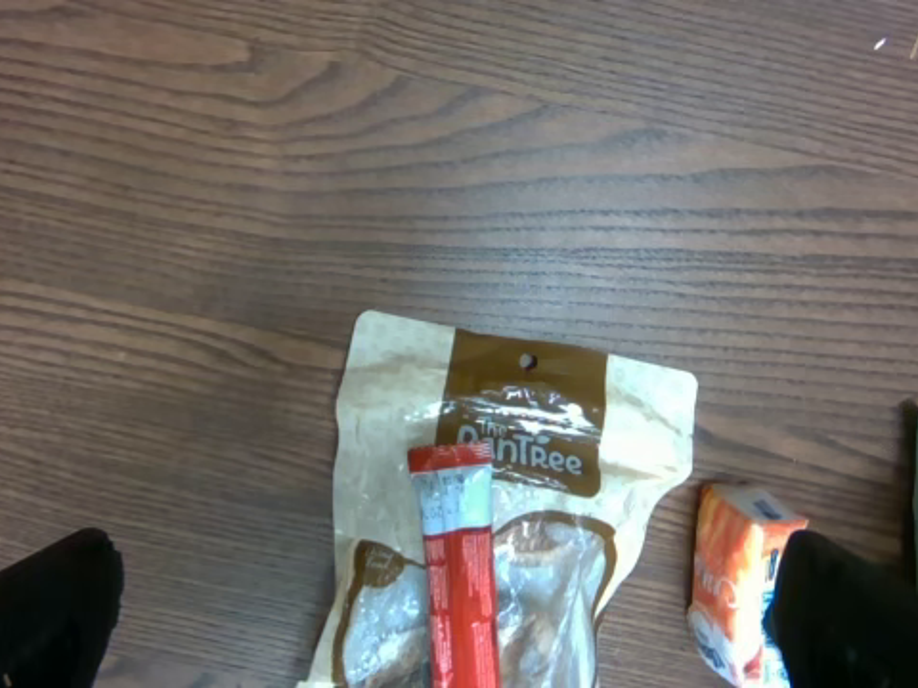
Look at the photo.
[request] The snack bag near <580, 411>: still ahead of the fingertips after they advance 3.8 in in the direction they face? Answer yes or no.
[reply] Yes
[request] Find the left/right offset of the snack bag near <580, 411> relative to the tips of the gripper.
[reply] Close to 0.060 m right.
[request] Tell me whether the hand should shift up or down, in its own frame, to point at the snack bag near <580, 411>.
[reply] Move down.
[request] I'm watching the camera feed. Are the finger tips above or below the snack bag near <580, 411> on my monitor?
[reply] The finger tips appear below the snack bag near <580, 411> in the picture.
